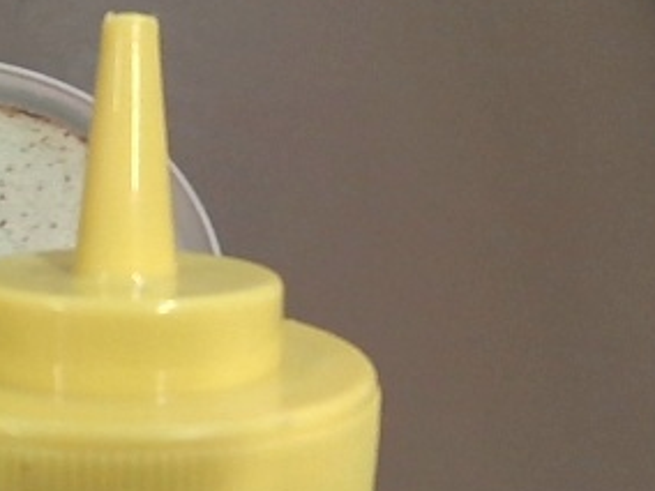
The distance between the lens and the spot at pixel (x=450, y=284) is 44.0 cm.
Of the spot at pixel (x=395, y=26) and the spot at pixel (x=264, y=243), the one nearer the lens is the spot at pixel (x=264, y=243).
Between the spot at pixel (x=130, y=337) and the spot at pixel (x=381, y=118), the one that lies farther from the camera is the spot at pixel (x=381, y=118).
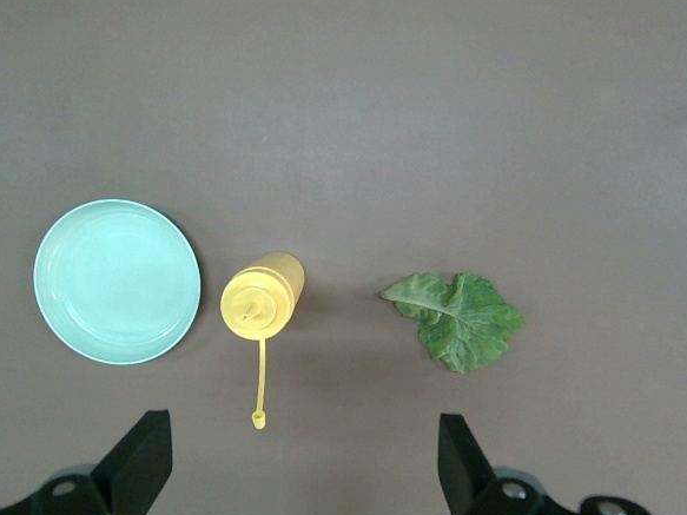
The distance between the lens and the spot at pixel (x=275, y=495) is 59.0 cm.
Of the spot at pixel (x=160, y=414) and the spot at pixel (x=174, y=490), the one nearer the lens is the spot at pixel (x=160, y=414).
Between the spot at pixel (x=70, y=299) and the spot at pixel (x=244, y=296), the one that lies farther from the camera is the spot at pixel (x=70, y=299).
